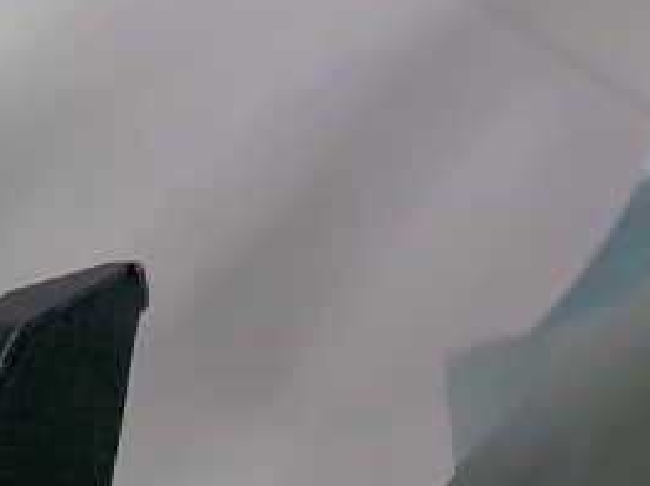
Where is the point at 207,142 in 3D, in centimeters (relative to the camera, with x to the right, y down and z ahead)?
(-4.0, -3.5, 33.9)

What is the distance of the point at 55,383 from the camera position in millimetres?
79

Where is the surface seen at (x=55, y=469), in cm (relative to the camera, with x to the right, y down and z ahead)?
(-2.1, 1.8, 7.8)

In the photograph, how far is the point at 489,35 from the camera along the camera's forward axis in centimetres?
36.0

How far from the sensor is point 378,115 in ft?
1.122

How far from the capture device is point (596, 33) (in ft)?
1.169

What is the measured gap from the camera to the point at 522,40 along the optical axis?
357 mm

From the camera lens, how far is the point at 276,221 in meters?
0.316

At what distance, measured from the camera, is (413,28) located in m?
0.366

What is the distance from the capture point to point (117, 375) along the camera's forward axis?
0.309 ft

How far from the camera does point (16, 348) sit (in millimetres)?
75
